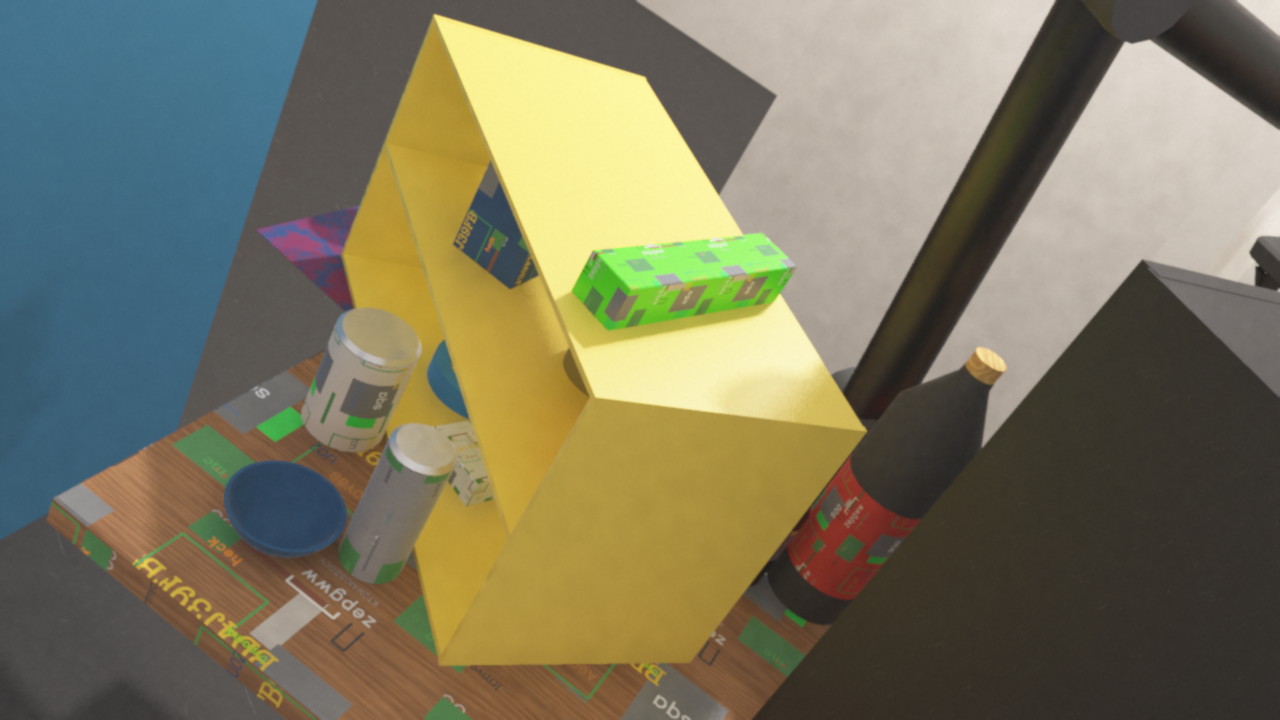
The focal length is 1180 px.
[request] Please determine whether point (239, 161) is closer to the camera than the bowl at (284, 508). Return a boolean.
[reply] False
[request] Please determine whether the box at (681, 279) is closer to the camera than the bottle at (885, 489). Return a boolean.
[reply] True
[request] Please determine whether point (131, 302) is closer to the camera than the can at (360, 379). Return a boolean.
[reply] False
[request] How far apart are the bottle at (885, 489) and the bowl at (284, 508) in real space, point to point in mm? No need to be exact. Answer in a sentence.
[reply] The straight-line distance between the bottle at (885, 489) and the bowl at (284, 508) is 511 mm.
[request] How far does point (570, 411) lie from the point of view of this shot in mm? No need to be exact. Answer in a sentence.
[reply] The camera is separated from point (570, 411) by 964 mm.
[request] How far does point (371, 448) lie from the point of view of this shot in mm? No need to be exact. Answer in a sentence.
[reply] The z-distance from the camera to point (371, 448) is 1035 mm.
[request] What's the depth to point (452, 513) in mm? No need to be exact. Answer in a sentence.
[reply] From the look of it, point (452, 513) is 1018 mm from the camera.
